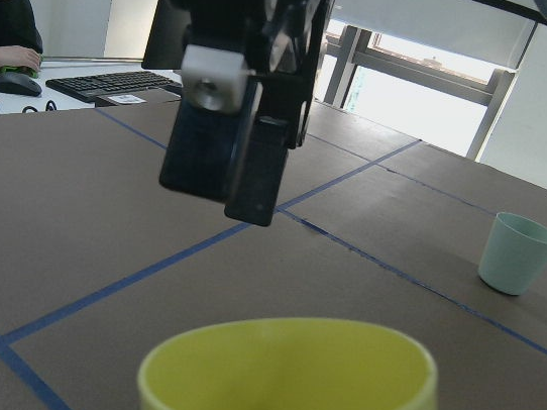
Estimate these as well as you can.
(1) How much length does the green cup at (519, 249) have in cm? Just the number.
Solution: 10.3
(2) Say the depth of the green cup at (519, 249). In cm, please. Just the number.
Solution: 56.4
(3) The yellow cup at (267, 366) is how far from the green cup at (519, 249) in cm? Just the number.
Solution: 52.4
